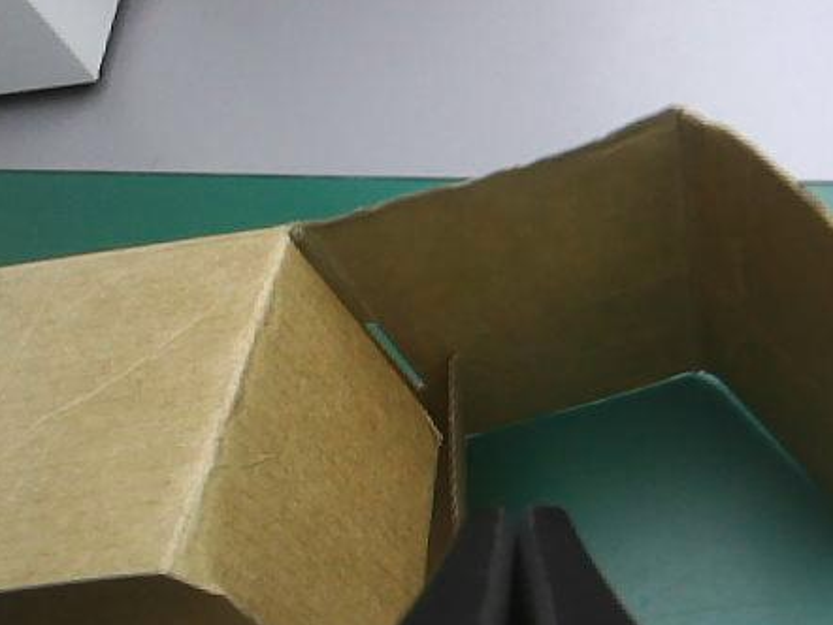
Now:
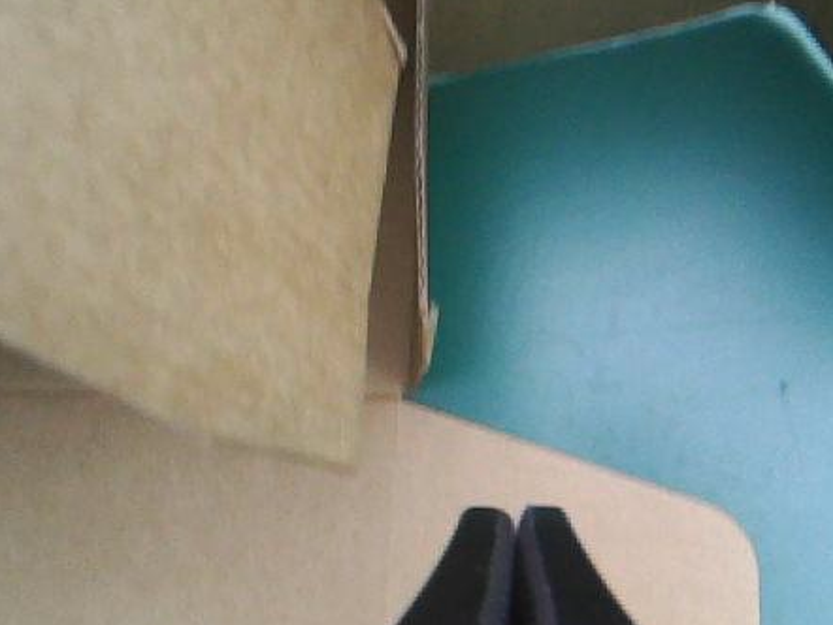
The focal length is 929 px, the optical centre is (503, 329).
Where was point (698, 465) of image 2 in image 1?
out of view
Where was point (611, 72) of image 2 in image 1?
[595, 424]
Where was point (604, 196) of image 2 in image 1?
[596, 515]
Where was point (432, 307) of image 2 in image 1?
hidden
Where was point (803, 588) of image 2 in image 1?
out of view
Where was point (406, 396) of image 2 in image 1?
out of view
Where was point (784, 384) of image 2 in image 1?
out of view
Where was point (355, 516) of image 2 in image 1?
out of view
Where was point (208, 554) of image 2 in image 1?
out of view
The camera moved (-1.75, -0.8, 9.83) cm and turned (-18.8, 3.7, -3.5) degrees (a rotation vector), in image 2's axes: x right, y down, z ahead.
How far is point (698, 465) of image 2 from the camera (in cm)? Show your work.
In image 1: out of view, so can't triangulate
Depth: about 25.7 cm
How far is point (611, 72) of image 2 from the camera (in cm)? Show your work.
In image 1: (595, 424)
Lens distortion: small
Without the rotation = (595, 424) rotated by (18.8, -3.7, 3.5) degrees = (539, 119)
Disparity in x = 539 - 611 = -72 px
Pixels from centre = 539 - 503 = 36 px
Depth = (focal length * move right - pixels from centre * move ahead) / disparity = (929 * (-1.75) - 36 * 9.83) / (-72) = (-1625.75 - 353.88) / (-72) = -1979.63 / (-72) = 27.5 cm
